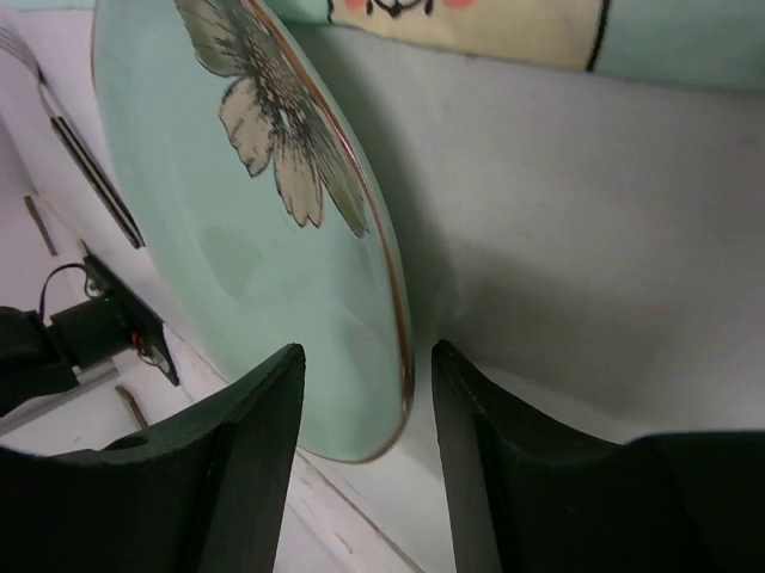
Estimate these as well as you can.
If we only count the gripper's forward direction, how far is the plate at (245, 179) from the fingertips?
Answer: 0.07 m
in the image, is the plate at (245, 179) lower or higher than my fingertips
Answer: higher
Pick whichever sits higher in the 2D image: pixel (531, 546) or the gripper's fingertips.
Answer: the gripper's fingertips
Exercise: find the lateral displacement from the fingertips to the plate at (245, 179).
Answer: left by 0.05 m
